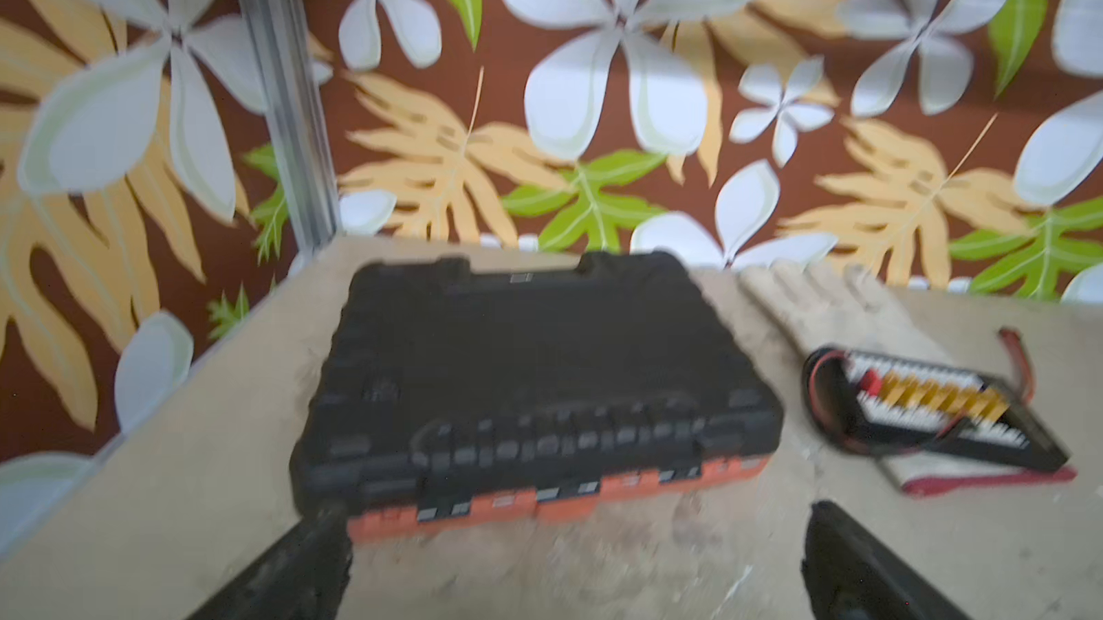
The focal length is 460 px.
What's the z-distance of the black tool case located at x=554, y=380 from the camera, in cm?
26.5 cm.
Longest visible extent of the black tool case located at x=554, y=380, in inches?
10.0 in.
